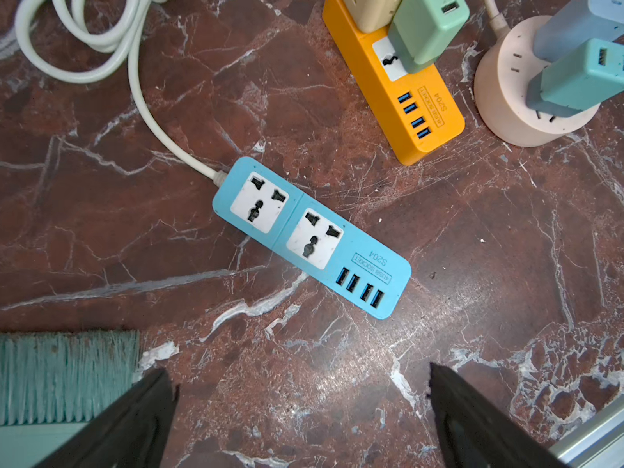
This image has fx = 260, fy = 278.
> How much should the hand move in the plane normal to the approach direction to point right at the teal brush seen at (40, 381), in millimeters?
left by 196 / down by 94
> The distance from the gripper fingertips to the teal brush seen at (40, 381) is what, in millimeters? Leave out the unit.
227
